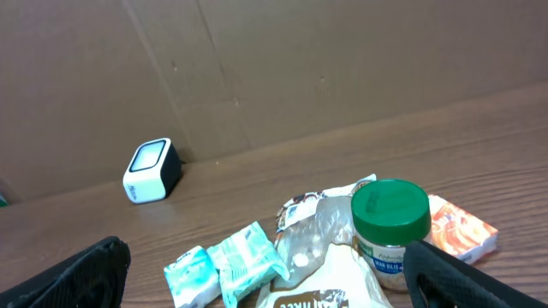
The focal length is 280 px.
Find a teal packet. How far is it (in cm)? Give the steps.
Position in the image: (248, 262)
Edge pixels: (219, 278), (274, 248)
Size in the image = √((274 − 219)² + (278 − 248)²) = 63 px
True size ≈ 6.6 cm
Distance from the camera = focal length × true size ÷ size in the image = 280 × 6.6 ÷ 63 = 29.3 cm
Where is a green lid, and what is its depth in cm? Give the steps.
Position in the image: (390, 206)
Edge pixels: (352, 217), (428, 207)
Size in the image = √((428 − 352)² + (217 − 207)²) = 77 px
True size ≈ 6.1 cm
Distance from the camera = focal length × true size ÷ size in the image = 280 × 6.1 ÷ 77 = 22.2 cm
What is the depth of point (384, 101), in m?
0.568
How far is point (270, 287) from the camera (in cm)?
29.2
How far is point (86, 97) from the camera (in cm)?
65.0
